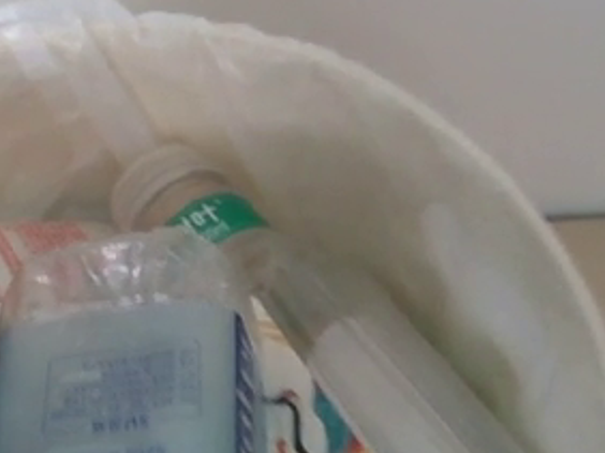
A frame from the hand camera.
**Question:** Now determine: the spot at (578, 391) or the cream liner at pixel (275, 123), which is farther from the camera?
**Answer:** The cream liner at pixel (275, 123)

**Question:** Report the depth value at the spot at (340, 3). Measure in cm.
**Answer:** 42.6 cm

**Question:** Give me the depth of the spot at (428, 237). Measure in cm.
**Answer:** 23.9 cm

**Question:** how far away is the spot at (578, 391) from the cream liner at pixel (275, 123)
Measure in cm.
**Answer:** 11.7 cm

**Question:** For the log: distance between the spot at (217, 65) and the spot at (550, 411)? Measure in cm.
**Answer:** 13.2 cm

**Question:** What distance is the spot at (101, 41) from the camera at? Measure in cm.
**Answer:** 25.0 cm

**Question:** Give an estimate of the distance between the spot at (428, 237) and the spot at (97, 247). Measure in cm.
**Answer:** 9.3 cm

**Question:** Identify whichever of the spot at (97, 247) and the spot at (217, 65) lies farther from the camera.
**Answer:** The spot at (217, 65)

